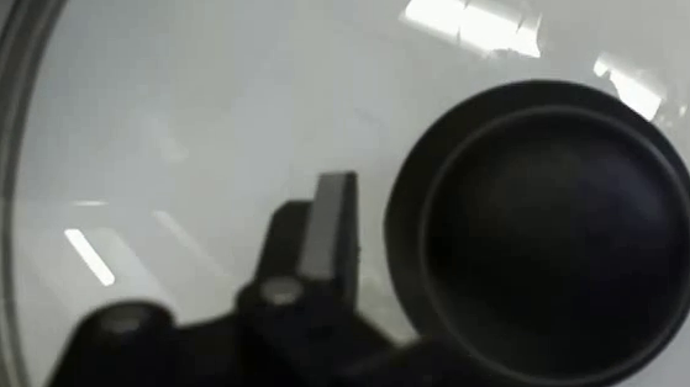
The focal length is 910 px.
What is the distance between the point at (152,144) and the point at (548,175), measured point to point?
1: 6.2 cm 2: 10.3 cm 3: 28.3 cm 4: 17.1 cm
2
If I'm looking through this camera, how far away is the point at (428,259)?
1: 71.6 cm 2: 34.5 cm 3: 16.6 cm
3
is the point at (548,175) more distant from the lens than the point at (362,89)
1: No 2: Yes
1
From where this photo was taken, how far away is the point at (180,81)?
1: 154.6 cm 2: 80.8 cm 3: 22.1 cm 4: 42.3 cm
3
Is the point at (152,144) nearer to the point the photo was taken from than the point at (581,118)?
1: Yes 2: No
2
